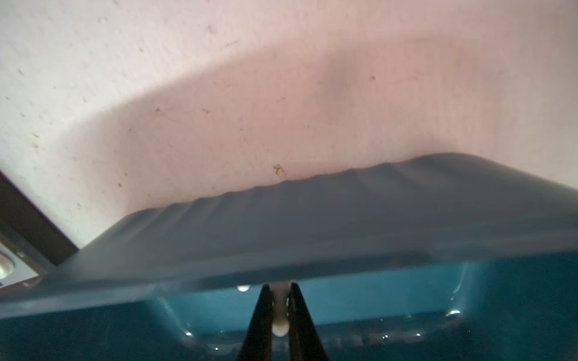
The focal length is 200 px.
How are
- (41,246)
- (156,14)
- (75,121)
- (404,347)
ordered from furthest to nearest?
(404,347) > (41,246) > (75,121) > (156,14)

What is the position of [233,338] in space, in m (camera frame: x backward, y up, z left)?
(-0.171, -0.125, 0.038)

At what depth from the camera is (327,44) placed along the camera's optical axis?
8.1cm

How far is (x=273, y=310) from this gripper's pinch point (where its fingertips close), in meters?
0.014

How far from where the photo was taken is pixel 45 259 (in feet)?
0.406

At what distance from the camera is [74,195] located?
0.390 ft

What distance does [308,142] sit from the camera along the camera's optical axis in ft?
0.324

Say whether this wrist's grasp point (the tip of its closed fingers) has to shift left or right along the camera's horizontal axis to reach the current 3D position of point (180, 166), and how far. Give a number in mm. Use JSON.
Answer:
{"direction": "left", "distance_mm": 51}

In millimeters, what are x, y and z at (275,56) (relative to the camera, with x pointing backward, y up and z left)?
(-83, 48, 1)

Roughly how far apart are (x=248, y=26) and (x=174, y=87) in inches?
1.59

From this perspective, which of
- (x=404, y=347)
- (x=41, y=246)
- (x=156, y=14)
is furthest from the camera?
(x=404, y=347)

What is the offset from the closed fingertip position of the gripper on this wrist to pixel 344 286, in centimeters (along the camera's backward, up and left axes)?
(-4.5, -1.9, -4.7)

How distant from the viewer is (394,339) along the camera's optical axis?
0.507 feet

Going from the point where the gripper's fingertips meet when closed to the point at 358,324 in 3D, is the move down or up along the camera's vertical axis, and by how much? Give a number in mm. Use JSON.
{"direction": "down", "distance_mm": 54}

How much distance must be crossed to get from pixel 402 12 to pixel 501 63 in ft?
0.149

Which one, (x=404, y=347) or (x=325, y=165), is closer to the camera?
(x=325, y=165)

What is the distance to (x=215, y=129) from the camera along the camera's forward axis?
0.321 feet

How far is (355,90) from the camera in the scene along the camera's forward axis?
88 millimetres

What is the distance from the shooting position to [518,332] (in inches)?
4.24

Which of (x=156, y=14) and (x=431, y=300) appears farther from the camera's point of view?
(x=431, y=300)

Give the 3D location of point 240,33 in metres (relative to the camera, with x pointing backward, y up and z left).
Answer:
(-0.080, 0.054, 0.015)

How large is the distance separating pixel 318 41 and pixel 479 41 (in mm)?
62

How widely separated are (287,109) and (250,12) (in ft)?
0.120

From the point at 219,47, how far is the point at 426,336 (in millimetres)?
220

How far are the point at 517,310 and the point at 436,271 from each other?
3.5cm

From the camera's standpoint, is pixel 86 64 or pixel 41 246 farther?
pixel 41 246

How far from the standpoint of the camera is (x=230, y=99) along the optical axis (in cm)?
9.1
